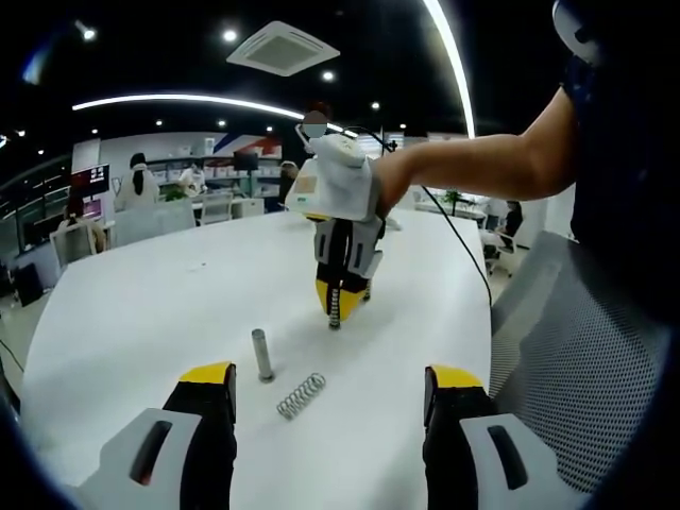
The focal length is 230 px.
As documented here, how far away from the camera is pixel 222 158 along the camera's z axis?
387.3 cm

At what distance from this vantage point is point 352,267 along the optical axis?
24.6cm

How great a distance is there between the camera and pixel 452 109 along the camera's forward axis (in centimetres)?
304.7

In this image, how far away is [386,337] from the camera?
10.50 inches

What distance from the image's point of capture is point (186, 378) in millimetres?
76

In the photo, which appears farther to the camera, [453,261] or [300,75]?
[300,75]

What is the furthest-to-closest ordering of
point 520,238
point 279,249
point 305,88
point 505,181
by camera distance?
point 520,238, point 305,88, point 279,249, point 505,181

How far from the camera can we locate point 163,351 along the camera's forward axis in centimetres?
20.0

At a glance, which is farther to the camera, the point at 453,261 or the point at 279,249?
the point at 279,249

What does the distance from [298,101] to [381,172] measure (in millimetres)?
4507

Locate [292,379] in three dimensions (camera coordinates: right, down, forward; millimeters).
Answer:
(-42, 114, 197)

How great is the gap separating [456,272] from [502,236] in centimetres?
362.4

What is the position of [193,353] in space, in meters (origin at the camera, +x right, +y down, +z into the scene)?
(-0.167, 0.106, 0.211)

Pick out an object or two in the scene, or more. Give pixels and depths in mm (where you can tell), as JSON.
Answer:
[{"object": "spring", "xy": [300, 394], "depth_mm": 179}, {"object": "pin", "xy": [262, 354], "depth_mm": 181}, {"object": "mesh chair", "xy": [574, 352]}]

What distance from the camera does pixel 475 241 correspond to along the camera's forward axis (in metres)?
0.816

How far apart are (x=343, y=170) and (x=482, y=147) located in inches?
8.02

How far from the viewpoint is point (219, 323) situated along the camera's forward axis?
0.274 metres

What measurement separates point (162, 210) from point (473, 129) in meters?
4.988
